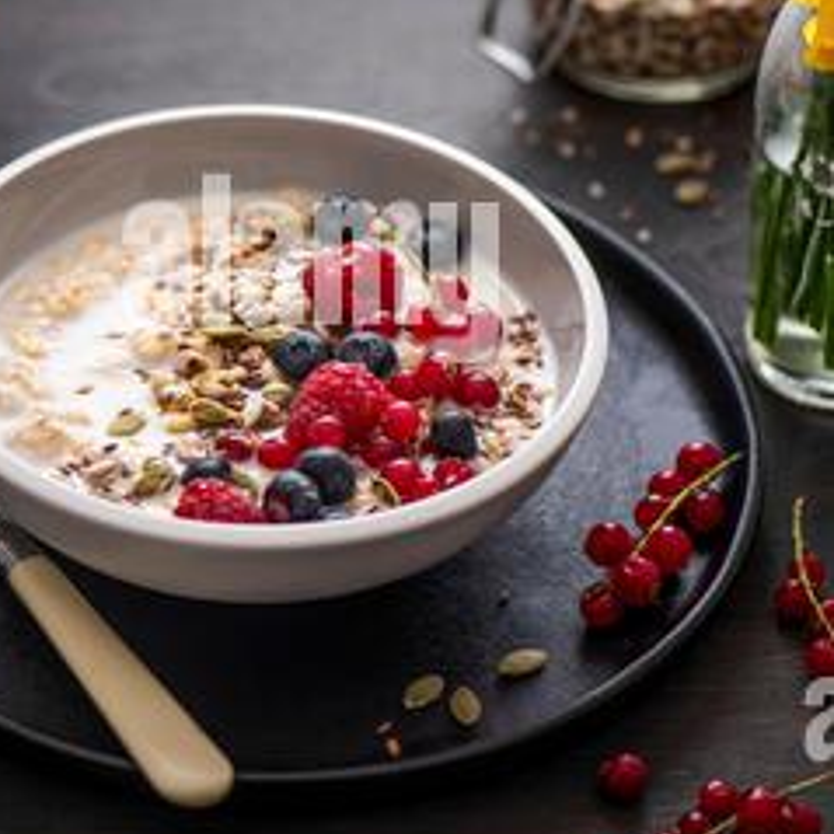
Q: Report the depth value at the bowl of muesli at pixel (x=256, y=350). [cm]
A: 104.2 cm
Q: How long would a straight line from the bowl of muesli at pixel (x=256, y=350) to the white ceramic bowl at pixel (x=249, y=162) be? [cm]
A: 8.2 cm
